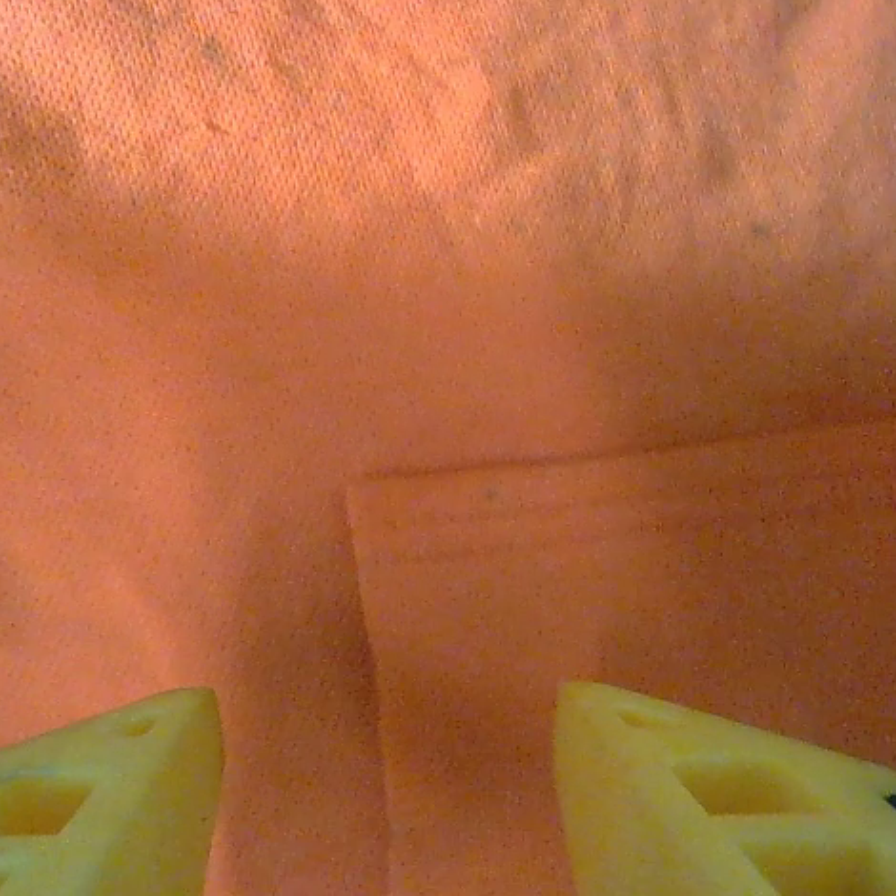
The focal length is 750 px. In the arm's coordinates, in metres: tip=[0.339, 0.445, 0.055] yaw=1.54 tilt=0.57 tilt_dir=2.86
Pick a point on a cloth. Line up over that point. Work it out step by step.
Cloth: at (142, 265)
Going straight down, the gripper lands at: (353, 667)
Error right in the picture ≈ -0.036 m
Error up in the picture ≈ 0.070 m
Picture right, in the arm's axes = (cos(yaw), sin(yaw)) = (cos(1.54), sin(1.54)) = (0.031, 1.000)
Picture up, in the arm's axes = (-sin(yaw), cos(yaw)) = (-1.000, 0.031)
Move = error right × picture right + error up × picture up = -0.036 × (0.031, 1.000) + 0.070 × (-1.000, 0.031) = (-0.071, -0.034) m
New position = tip + move = (0.339, 0.445) + (-0.071, -0.034) = (0.268, 0.411) m
Length of the move = √((-0.071)² + (-0.034)²) = 0.079 m
Lined up already (within 0.02 m)? 0.079 ≥ 0.02, so no
